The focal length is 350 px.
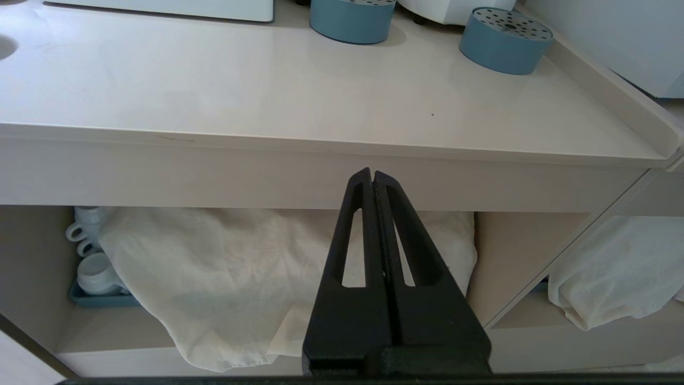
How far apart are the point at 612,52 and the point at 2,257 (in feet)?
3.09

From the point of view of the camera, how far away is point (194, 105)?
32.9 centimetres

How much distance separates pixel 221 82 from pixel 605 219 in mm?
541

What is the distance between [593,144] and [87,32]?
1.942 feet

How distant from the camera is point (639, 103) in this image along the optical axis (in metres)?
0.42

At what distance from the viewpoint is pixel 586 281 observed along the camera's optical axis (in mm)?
789

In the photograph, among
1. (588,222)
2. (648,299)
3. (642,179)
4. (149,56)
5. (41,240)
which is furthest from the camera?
(648,299)

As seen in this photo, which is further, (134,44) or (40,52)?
(134,44)

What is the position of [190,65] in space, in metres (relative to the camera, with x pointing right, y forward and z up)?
(-0.167, 0.380, 0.139)

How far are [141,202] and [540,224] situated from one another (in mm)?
577

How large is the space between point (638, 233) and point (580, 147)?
49.4 centimetres

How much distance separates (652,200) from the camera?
1.510 ft

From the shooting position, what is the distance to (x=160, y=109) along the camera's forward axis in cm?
31.7

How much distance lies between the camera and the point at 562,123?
1.367ft

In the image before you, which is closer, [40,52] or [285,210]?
[40,52]

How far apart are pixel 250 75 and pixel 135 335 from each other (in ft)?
1.79

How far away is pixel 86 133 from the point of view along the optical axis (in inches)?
11.34

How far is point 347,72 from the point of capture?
0.42 metres

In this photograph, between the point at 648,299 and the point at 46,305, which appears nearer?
the point at 46,305

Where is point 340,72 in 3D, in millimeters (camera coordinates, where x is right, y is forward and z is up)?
(-3, 422, 146)

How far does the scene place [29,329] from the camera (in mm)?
535

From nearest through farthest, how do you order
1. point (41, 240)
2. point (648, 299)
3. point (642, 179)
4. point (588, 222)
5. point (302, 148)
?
point (302, 148) → point (642, 179) → point (588, 222) → point (41, 240) → point (648, 299)

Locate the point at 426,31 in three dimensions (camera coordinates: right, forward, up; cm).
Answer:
(13.8, 56.7, 26.3)
